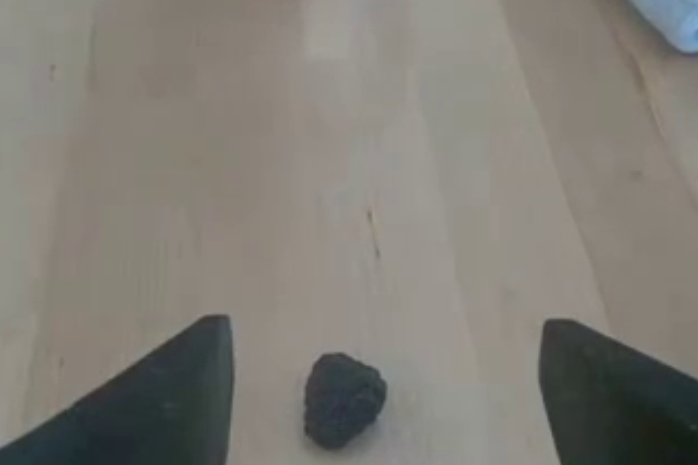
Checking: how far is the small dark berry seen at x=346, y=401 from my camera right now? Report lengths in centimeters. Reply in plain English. Its depth is about 20.8 cm.
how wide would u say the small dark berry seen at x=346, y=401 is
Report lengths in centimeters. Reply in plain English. About 2.2 cm, judging by the image.
